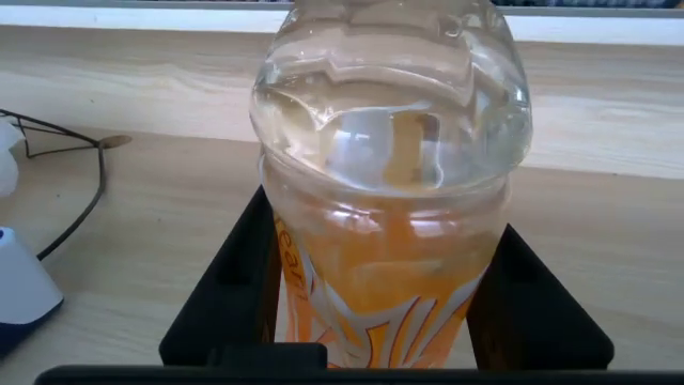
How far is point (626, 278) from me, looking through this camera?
Its depth is about 10.8 inches.
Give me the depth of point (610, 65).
Somewhere near 13.7 inches.
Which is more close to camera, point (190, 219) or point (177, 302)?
Point (177, 302) is the nearer one.
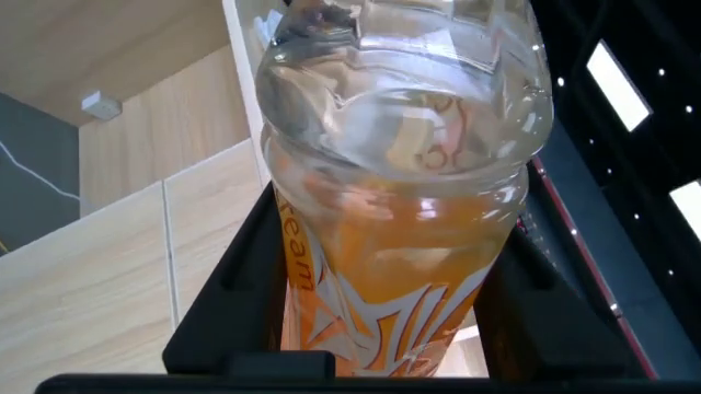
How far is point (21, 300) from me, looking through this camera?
Its depth is about 18.6 inches.
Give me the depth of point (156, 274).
Somewhere near 15.5 inches.
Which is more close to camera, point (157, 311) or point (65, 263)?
Point (157, 311) is the nearer one.
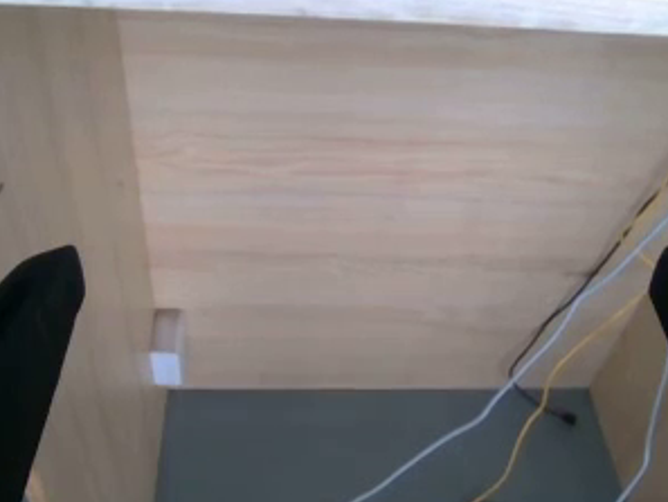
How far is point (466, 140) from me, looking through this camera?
Its depth is about 38.2 inches.
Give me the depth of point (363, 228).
Somewhere near 41.7 inches.
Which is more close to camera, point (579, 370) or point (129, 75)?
Point (129, 75) is the nearer one.
